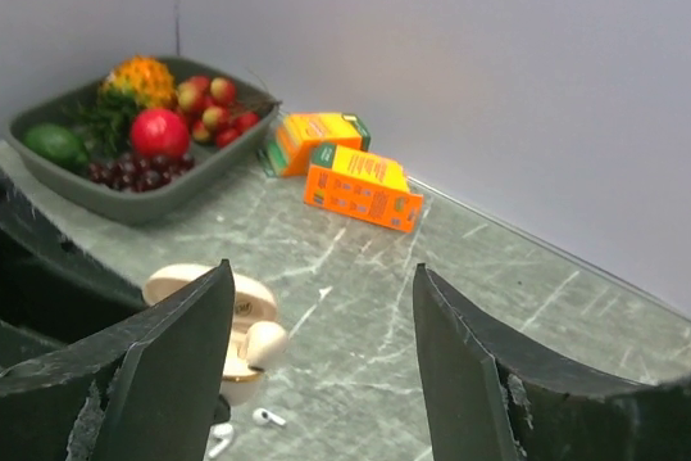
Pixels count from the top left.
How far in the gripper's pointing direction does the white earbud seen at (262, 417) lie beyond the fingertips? Approx. 3 inches.
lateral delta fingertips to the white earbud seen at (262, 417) Left: 3 inches.
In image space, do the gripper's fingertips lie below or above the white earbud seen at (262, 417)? Above.
